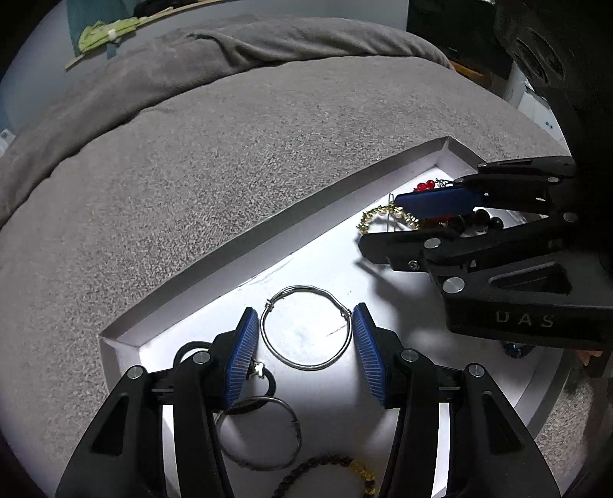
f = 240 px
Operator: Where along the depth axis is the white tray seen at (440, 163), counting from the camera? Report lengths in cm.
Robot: roughly 17.9 cm
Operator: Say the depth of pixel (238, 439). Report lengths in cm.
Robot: roughly 9.2 cm
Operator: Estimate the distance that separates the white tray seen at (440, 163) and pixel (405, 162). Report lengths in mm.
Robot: roughly 57 mm
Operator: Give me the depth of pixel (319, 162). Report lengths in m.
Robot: roughly 0.196 m
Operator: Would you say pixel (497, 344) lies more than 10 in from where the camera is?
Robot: no
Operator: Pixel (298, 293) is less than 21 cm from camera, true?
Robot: yes
